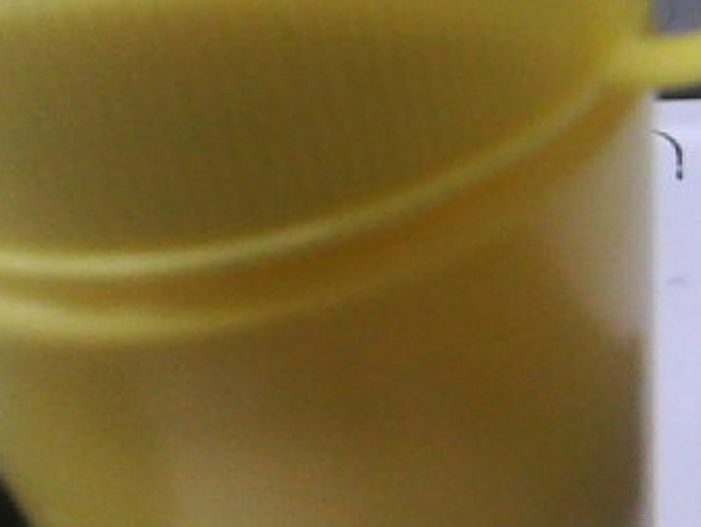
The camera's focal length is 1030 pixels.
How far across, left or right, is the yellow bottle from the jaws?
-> Left by 0.018 m.
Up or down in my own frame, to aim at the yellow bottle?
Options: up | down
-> up
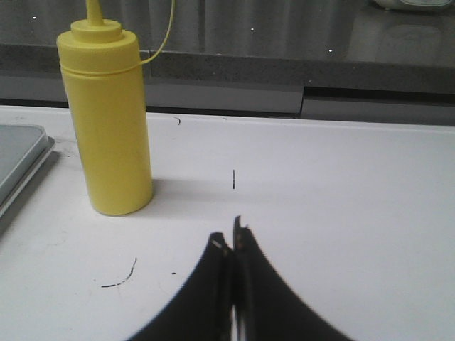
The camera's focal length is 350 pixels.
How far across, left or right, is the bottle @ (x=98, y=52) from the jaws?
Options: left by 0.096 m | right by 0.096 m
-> left by 0.096 m
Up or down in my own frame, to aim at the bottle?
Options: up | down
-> up
